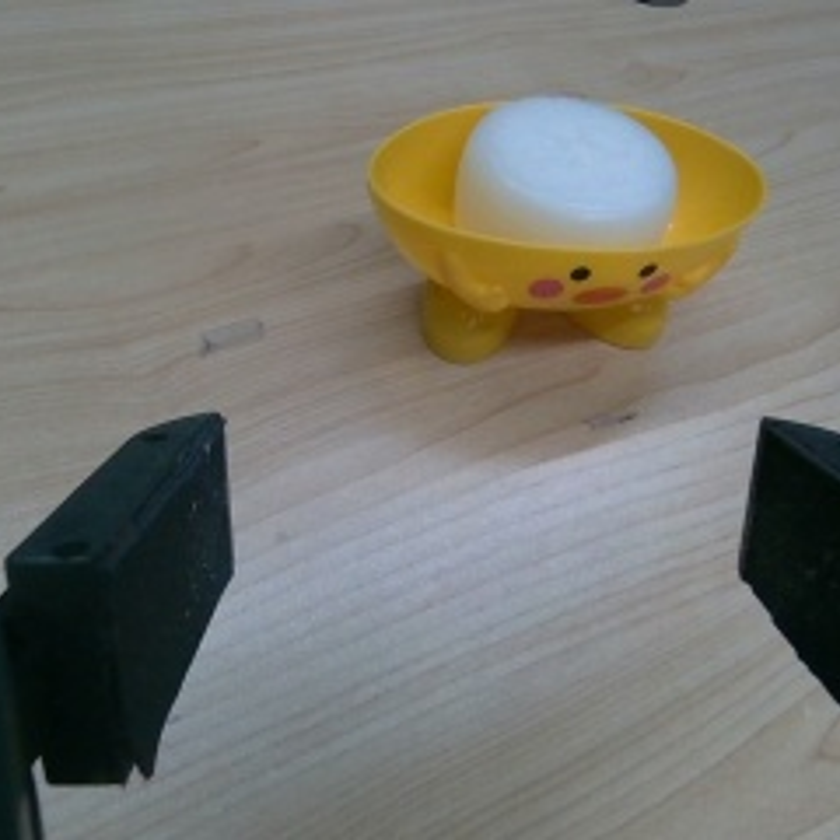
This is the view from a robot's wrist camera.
(1) Is the width of the white ball small enough for fingers that open to 3 centimetres? (yes/no)
Solution: no
(2) With the wrist camera held in place, toward which side should the white ball be moved to centre it horizontally in the image?
Solution: left
